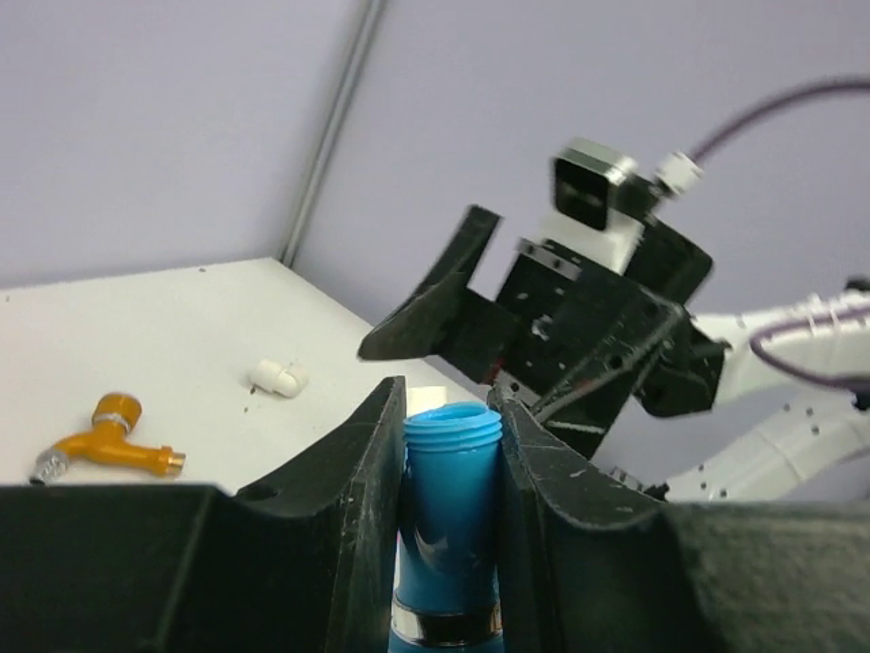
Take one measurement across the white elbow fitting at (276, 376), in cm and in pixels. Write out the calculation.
Physical size ≈ 6.9 cm
Edge pixels: (253, 370), (307, 385)
Size in the image = √((307 − 253)² + (385 − 370)²) = 56 px
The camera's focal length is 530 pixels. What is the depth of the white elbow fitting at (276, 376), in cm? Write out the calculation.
Depth = focal length × physical size / size in the image = 530 × 6.9 / 56 = 65.3 cm
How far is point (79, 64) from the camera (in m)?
0.573
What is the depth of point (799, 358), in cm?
41.3
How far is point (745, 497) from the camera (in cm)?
48.6
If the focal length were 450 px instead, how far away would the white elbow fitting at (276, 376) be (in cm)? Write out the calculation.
Depth = focal length × physical size / size in the image = 450 × 6.9 / 56 = 55.4 cm
